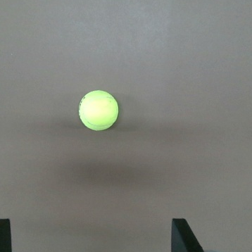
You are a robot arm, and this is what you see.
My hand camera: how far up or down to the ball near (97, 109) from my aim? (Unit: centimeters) Offset is 5.5 centimeters up.
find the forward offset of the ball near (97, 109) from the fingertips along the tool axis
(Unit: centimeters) 27.9 centimeters forward.
